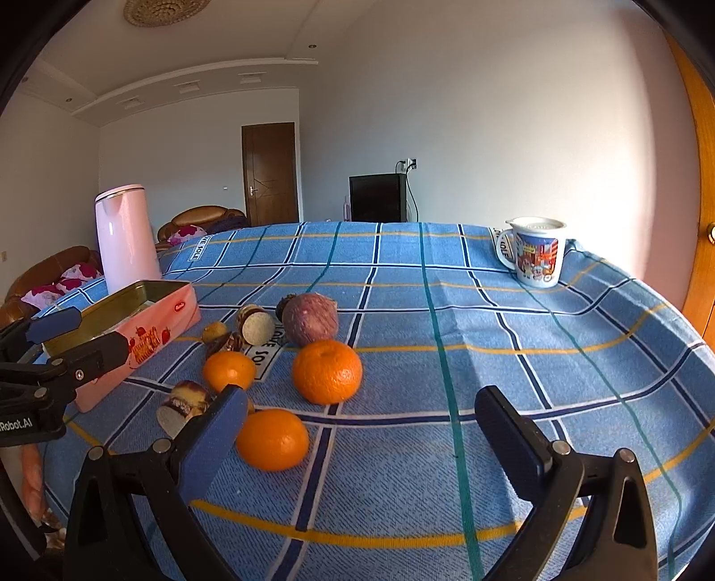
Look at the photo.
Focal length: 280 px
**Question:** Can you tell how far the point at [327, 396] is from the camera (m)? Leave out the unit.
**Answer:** 0.164

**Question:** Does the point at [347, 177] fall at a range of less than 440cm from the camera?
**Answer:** yep

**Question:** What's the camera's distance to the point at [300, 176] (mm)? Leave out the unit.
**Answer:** 4115

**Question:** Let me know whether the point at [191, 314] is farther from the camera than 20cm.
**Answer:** yep

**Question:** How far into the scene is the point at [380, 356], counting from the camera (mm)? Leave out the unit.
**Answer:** 223

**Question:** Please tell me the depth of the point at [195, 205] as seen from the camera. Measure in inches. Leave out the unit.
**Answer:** 136.6

